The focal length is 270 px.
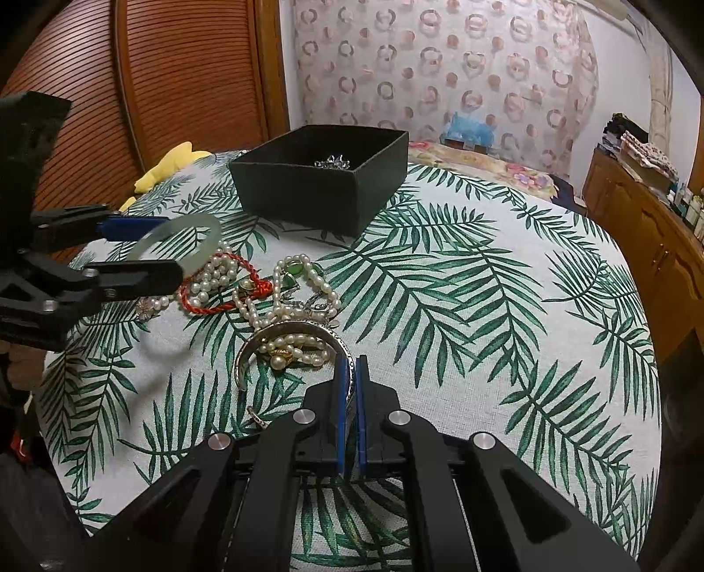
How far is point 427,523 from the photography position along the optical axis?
0.041 m

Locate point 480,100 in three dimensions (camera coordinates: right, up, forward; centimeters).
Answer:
(91.4, 137.8, 136.9)

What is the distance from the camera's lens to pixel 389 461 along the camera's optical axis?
0.065 metres

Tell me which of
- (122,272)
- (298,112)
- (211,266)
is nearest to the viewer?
(122,272)

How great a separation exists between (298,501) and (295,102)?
8.422 feet

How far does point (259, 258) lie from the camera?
0.656 ft

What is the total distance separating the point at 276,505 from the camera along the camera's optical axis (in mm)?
46

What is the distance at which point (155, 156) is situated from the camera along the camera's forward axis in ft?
2.342

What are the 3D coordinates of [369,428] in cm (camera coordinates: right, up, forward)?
(0.6, -4.0, 7.6)

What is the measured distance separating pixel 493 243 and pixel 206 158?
50.2 cm

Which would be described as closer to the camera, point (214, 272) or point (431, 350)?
point (431, 350)

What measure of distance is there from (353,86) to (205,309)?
2.202 m

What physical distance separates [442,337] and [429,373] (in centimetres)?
2.4

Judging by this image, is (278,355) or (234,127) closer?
(278,355)

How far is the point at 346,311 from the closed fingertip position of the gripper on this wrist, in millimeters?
43

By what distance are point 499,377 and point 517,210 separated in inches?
7.69

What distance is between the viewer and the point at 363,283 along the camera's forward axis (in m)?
0.176

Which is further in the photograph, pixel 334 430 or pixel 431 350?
pixel 431 350

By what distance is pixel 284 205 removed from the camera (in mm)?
215

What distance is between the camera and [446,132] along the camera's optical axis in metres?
1.648

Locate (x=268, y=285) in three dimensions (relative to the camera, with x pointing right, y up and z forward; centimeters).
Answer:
(-5.4, 0.7, 17.4)

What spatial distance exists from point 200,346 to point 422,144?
1.415m

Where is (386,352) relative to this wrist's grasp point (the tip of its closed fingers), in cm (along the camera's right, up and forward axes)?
(1.8, 0.7, 1.3)

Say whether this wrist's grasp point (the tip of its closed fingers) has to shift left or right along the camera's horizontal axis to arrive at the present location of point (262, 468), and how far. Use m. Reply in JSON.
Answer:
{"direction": "left", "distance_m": 0.023}

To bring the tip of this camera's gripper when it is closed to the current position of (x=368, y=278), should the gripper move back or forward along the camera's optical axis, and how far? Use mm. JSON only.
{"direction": "forward", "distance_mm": 50}

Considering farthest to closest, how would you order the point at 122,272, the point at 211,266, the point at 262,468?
1. the point at 211,266
2. the point at 122,272
3. the point at 262,468

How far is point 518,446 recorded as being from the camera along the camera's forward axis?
9.9 centimetres
